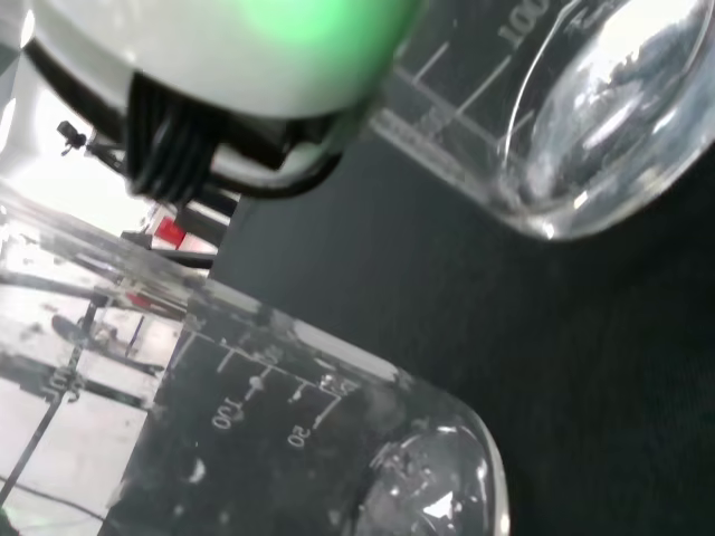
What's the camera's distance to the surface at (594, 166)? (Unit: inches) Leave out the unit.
4.8

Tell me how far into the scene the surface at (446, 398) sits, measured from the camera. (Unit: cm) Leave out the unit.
12.8

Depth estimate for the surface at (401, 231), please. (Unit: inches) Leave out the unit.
9.0

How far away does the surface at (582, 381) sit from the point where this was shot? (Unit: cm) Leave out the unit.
11.5

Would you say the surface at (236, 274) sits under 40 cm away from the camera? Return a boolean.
False

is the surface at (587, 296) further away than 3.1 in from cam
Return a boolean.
True

